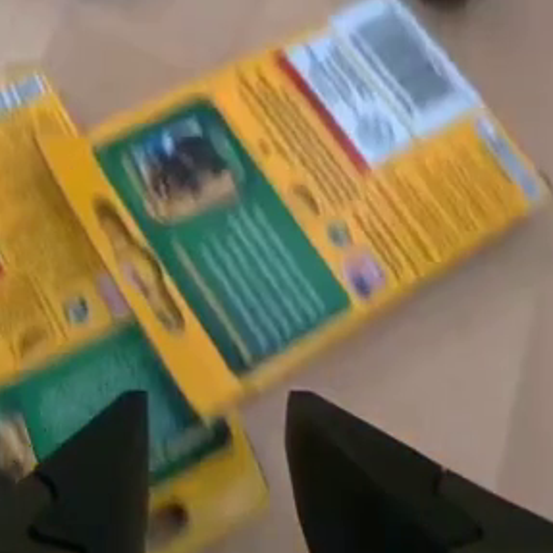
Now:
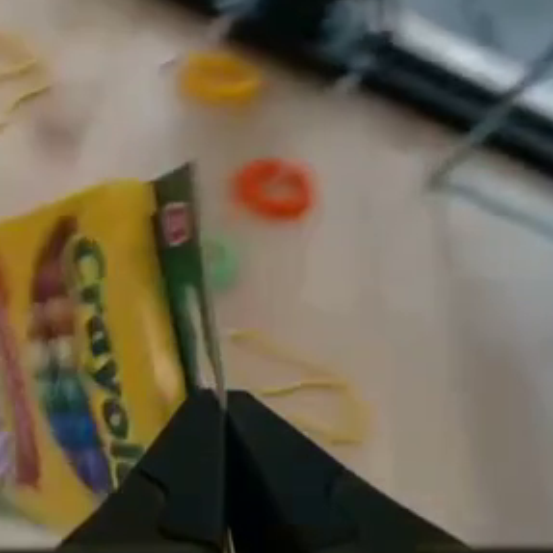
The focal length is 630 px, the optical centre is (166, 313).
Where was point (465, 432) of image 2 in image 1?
out of view
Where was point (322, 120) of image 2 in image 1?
out of view
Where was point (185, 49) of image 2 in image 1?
out of view
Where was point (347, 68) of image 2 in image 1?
out of view
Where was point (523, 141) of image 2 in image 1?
out of view
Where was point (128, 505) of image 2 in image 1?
on the gripper
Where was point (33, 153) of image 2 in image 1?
out of view
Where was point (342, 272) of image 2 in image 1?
out of view
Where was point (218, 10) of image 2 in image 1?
out of view
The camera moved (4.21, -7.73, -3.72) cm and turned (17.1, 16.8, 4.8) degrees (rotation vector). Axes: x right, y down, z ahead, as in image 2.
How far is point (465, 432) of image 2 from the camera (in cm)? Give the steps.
Same point in image 1: out of view, so can't triangulate
Depth ≈ 32.5 cm
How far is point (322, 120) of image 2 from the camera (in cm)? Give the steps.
Same point in image 1: out of view, so can't triangulate
Depth ≈ 45.1 cm
